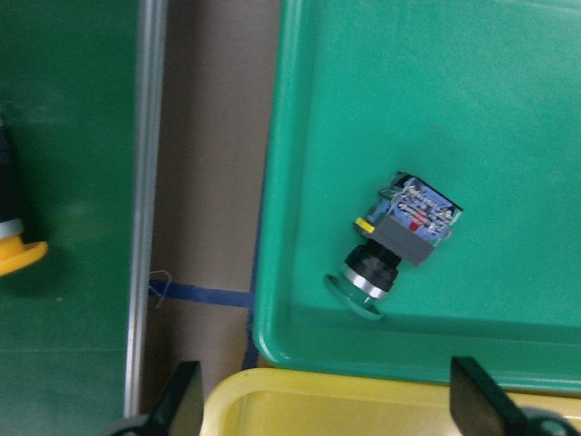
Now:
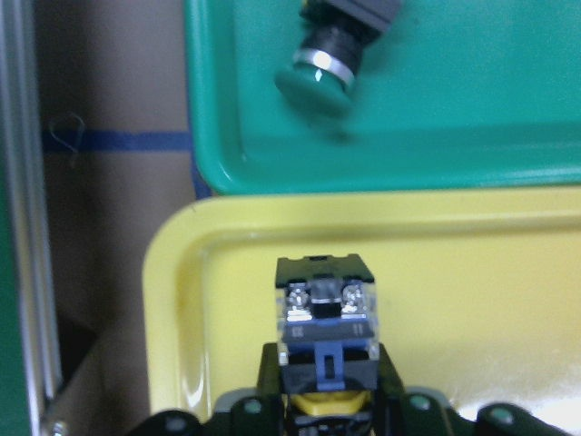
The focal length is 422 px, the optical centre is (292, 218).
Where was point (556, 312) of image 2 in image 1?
out of view
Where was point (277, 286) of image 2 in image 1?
out of view
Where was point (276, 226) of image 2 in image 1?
[306, 394]
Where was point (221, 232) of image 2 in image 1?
[264, 392]
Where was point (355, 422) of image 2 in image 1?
out of view
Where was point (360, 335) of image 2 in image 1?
out of view
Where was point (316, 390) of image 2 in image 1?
out of view
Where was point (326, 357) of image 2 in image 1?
out of view
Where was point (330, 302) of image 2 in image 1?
out of view
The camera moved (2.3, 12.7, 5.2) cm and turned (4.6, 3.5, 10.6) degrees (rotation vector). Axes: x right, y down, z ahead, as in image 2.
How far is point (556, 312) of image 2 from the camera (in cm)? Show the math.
Match in image 1: out of view, so can't triangulate
Estimated depth ≈ 23.8 cm
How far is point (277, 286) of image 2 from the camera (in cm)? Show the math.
Match in image 1: out of view, so can't triangulate
Estimated depth ≈ 12.7 cm
